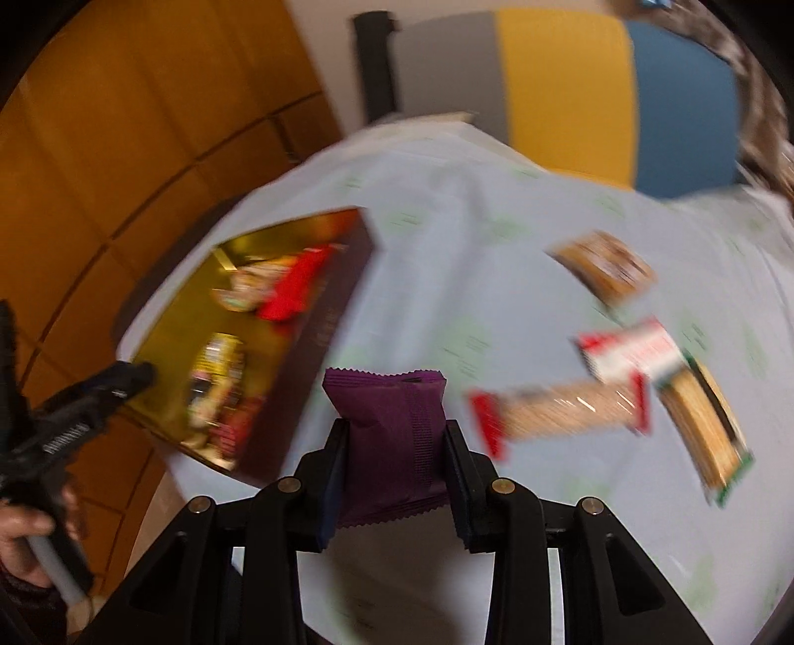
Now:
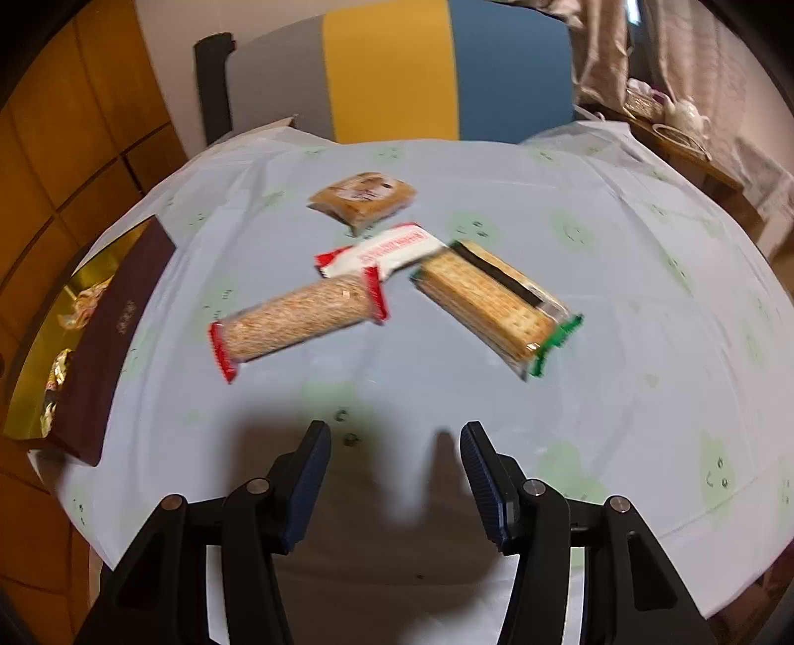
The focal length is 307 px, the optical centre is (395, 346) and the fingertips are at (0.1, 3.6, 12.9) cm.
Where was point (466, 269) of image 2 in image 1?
[701, 397]
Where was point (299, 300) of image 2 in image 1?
[589, 402]
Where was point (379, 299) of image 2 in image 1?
[645, 414]
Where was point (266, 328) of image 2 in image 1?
[550, 420]
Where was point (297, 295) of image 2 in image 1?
[587, 396]
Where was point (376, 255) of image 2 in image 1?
[638, 358]
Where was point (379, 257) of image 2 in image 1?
[641, 362]
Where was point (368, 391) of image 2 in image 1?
[619, 497]
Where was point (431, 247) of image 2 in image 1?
[676, 360]
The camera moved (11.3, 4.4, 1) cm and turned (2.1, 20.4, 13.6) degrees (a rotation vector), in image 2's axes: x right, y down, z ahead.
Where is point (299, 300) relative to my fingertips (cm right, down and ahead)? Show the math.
Same point in image 1: (589, 402)
Lens distortion: too large to triangulate
Depth by eye ≈ 16.9 cm
Right of the camera ≈ -5.5 cm
Down from the camera ≈ -2.6 cm
From the fingertips = (right, down, depth) - fingertips = (-5.5, -2.6, 16.9) - (0.1, 3.6, 12.9) = (-5.6, -6.2, 4.0) cm
Between the fingers? no
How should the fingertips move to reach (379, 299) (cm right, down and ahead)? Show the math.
Same point in image 1: (645, 414)
Lens distortion: too large to triangulate
Depth by eye ≈ 17.7 cm
Right of the camera = (x - centre x) · depth / focal length = (379 - 395) · 17.7 / 307 = -0.9 cm
Down from the camera = (y - centre y) · depth / focal length = (299 - 346) · 17.7 / 307 = -2.7 cm
From the fingertips = (right, down, depth) - fingertips = (-0.9, -2.7, 17.7) - (0.1, 3.6, 12.9) = (-1.0, -6.3, 4.8) cm
Between the fingers? no
